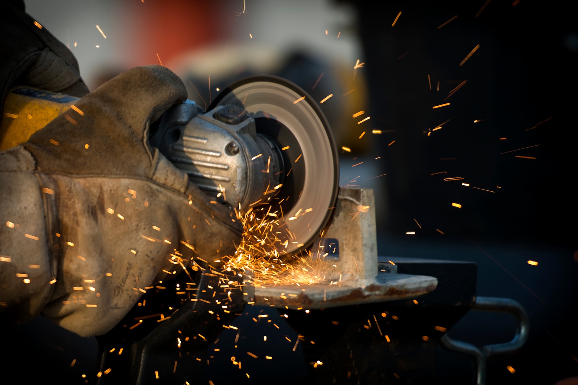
What is the distance between the camera and the metal workpiece seen at (348, 263)? Roughly is fine. Spell it out.
forty-six centimetres
Tell me the distance from the viewpoint to the metal grinder head seen at (259, 153). Roughly is fine. Spell it out.
forty-four centimetres
What's the 3D distance the metal workpiece seen at (348, 263) to the metal grinder head seen at (259, 153)? Roughly is fine. Spell it out.
nine centimetres
Let me check the distance from the rusty metal plate seen at (346, 292) to point (279, 171). Roughly is fine. Spell it out.
ten centimetres
does the camera sit more than 93 centimetres from point (210, 189)
Yes or no?
no
Quick one: depth of the rusty metal plate seen at (346, 292)? Roughly is fine. Spell it out.
forty-three centimetres
